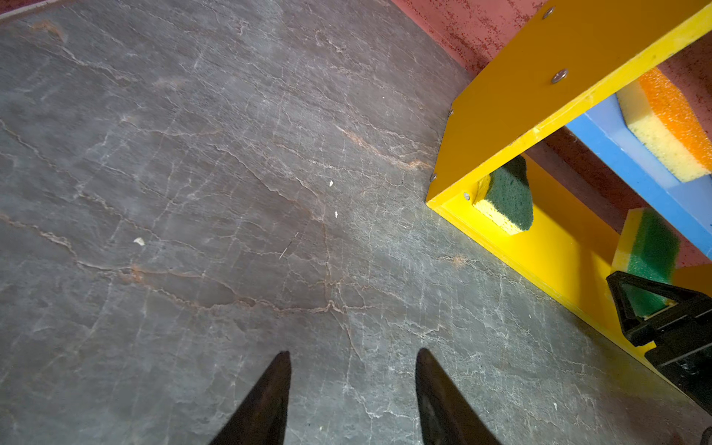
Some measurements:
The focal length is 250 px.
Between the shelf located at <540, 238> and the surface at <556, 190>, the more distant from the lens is the surface at <556, 190>.
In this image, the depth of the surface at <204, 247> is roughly 17.1 cm.
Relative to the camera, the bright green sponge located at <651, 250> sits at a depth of 29.7 cm.
